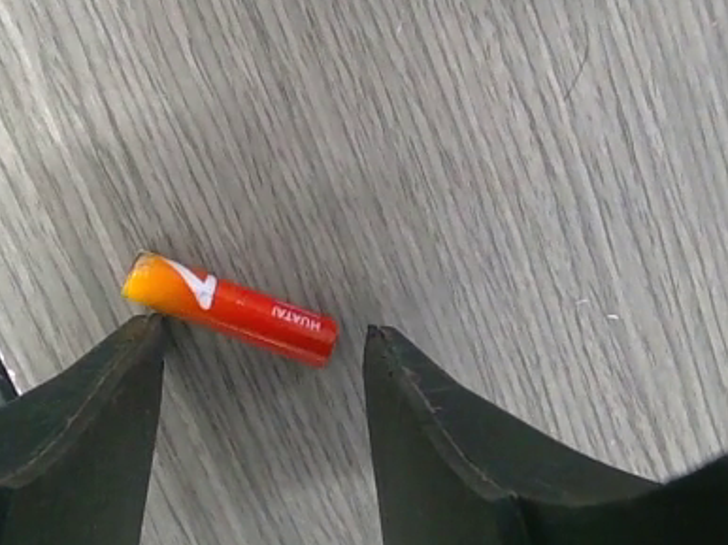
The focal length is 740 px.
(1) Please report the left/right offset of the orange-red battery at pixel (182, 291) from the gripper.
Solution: 0.015 metres left
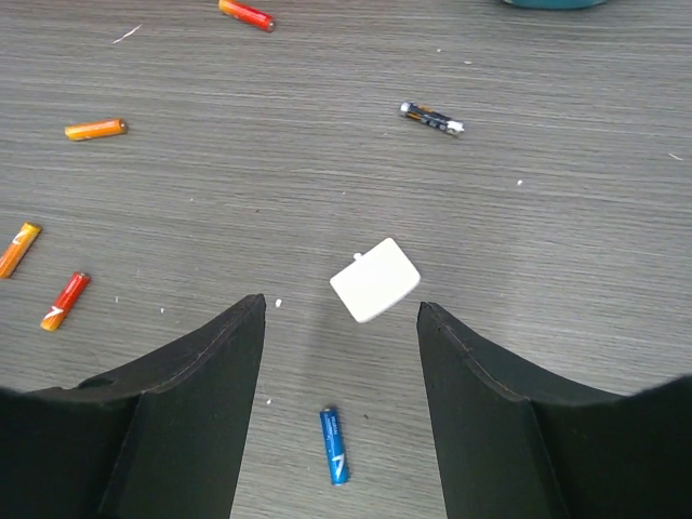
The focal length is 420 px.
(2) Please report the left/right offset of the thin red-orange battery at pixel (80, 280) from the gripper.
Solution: 0.179 metres left
